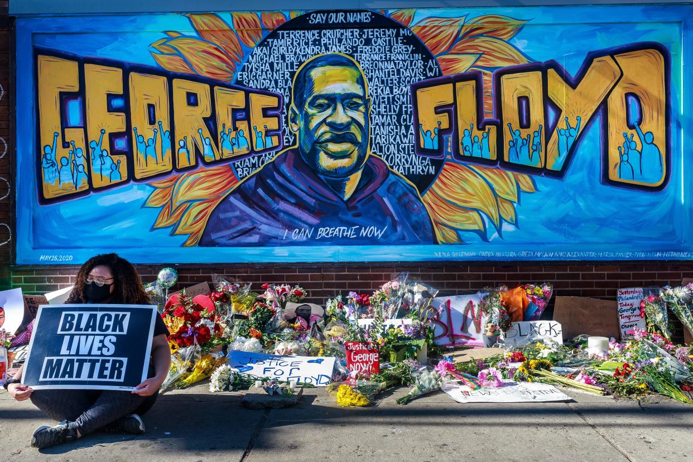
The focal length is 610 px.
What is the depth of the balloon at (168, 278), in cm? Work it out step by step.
Opposite edges: (166, 267), (166, 289)
Physical size ≈ 24.2 cm
Size in the image = 289 - 267 = 22 px
Distance from the camera = focal length * physical size / size in the image = 610 * 24.2 / 22 = 671.0 cm
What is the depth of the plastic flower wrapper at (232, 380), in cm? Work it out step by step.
Opposite edges: (208, 383), (256, 379)
Physical size ≈ 40.6 cm
Size in the image = sqrt((256 - 208)^2 + (383 - 379)^2) = 48 px
Distance from the camera = focal length * physical size / size in the image = 610 * 40.6 / 48 = 516.0 cm
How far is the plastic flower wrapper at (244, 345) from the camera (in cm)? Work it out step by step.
Opposite edges: (229, 345), (262, 347)
Physical size ≈ 33.4 cm
Size in the image = sqrt((262 - 229)^2 + (347 - 345)^2) = 33 px
Distance from the camera = focal length * physical size / size in the image = 610 * 33.4 / 33 = 617.4 cm
